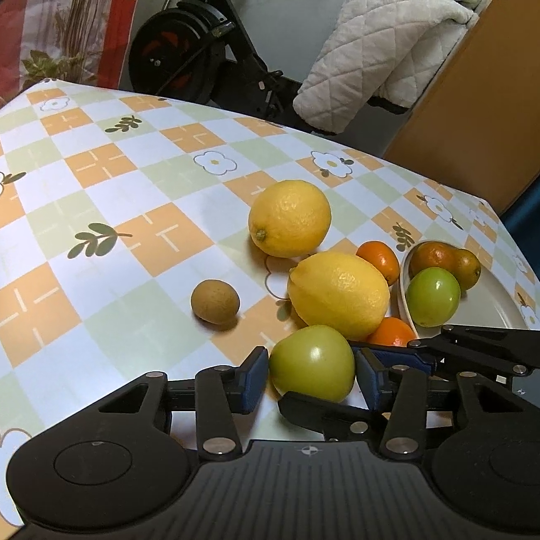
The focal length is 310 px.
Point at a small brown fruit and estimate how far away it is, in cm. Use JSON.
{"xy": [215, 301], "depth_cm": 17.0}
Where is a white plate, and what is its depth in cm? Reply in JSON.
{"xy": [497, 303], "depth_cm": 31.8}
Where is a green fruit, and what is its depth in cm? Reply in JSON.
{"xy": [314, 366], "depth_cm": 14.4}
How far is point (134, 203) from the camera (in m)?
0.210
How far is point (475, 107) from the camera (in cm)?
50.3
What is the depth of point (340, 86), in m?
0.647
